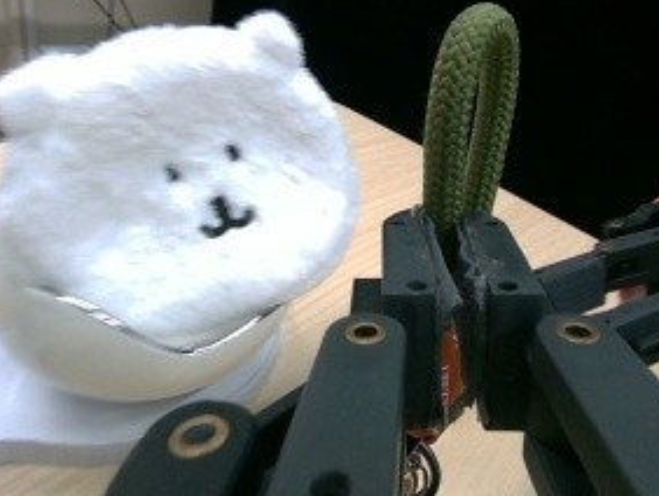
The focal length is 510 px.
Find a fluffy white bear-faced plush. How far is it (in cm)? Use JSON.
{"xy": [171, 214], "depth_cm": 20.6}
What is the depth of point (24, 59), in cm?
138.1
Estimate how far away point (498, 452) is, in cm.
28.4
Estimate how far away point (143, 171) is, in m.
0.200
